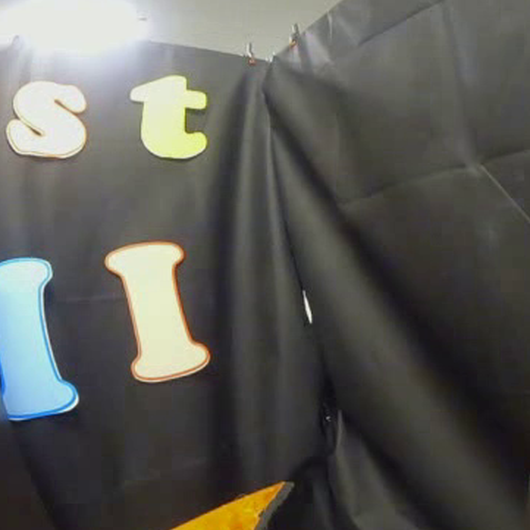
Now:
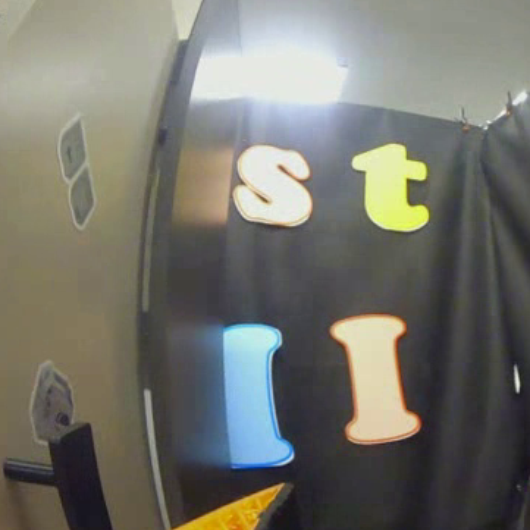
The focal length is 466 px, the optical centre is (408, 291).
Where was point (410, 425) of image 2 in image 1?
[199, 357]
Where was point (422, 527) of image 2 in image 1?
[234, 470]
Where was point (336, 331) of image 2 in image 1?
[111, 261]
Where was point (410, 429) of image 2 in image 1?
[199, 362]
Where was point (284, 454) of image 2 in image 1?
[67, 398]
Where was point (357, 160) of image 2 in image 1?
[135, 92]
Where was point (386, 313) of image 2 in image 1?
[163, 240]
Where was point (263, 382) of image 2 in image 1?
[36, 320]
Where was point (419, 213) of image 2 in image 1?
[196, 140]
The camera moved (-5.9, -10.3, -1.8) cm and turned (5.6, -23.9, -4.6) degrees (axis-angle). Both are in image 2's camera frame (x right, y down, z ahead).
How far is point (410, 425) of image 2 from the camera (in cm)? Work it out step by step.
In image 1: (199, 357)
Lens distortion: too large to triangulate
Estimated depth ~ 100.5 cm
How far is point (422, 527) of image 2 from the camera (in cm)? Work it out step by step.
In image 1: (234, 470)
Lens distortion: too large to triangulate
Estimated depth ~ 95.9 cm
